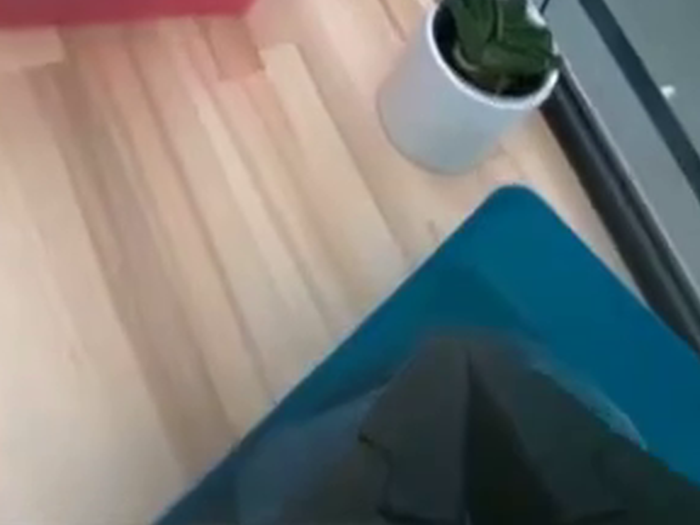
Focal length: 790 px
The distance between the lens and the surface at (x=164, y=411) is 35.7 cm.
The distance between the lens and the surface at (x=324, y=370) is 32.5 cm.
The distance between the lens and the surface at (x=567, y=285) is 39.3 cm.
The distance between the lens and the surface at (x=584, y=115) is 46.9 cm.
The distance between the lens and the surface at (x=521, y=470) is 7.5 cm.
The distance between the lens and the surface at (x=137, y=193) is 38.8 cm.
